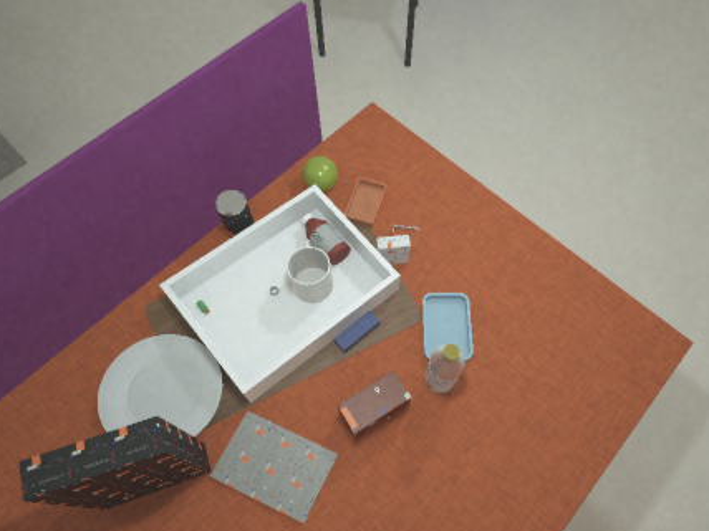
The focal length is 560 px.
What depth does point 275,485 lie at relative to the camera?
1082mm

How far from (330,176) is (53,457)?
785 mm

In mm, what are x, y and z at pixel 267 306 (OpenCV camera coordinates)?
(-189, 92, 1255)

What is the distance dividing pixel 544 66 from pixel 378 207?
1.607m

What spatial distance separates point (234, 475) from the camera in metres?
1.094

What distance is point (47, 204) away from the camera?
1280mm

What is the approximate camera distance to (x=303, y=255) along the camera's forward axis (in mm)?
1233

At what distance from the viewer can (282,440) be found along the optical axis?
1.120 meters

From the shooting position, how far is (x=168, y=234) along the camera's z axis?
5.408ft

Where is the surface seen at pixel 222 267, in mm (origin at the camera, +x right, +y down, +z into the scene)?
(-291, 5, 1287)

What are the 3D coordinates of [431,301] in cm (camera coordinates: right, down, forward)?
(17.5, 8.3, 125.1)

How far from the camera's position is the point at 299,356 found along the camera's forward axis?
3.776 ft

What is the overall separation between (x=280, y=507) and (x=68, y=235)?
80.5 centimetres

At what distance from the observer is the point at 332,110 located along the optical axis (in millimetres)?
2411

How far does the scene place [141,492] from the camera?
3.454 feet

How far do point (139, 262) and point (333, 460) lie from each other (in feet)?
2.842

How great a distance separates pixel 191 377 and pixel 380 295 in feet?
1.398
